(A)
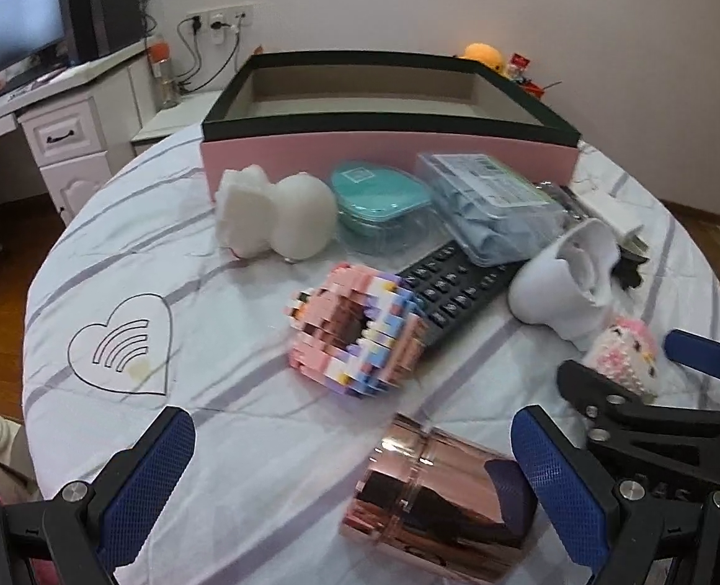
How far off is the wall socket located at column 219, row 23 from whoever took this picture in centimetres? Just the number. 107.7
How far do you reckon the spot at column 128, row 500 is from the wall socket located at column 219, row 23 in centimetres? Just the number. 151.8
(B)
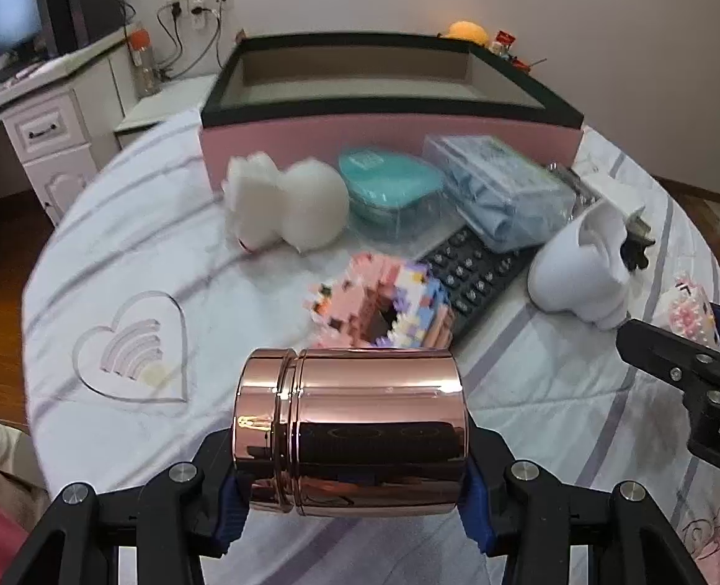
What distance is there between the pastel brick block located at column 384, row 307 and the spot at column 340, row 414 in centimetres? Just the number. 7.2
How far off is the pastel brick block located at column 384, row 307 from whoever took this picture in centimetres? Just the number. 15.1
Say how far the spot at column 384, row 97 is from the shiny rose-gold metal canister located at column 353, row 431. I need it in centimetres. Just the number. 20.6
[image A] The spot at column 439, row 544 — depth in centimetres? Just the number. 8.8
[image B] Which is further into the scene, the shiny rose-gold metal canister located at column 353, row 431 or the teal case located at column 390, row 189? teal case
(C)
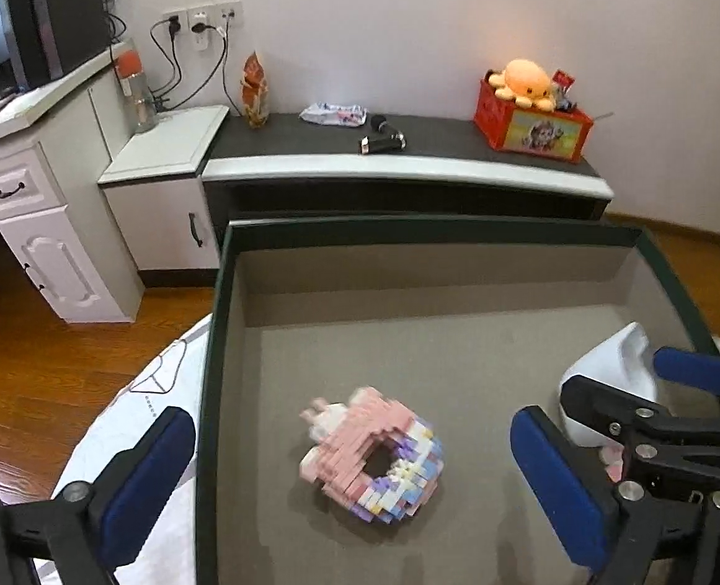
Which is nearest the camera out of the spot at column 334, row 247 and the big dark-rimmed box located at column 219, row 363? big dark-rimmed box located at column 219, row 363
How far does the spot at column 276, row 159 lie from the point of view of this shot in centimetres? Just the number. 91.8
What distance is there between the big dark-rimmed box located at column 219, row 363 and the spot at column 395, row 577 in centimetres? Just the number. 12.3
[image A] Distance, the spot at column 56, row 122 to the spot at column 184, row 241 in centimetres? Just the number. 105.8
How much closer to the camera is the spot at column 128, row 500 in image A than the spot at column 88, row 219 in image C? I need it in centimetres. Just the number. 73.0
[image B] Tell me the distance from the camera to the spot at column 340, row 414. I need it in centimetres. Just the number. 8.4
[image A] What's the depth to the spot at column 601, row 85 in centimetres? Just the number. 128.9
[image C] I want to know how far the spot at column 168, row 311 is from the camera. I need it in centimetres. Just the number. 109.8
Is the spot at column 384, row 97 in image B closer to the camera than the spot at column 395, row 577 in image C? No.
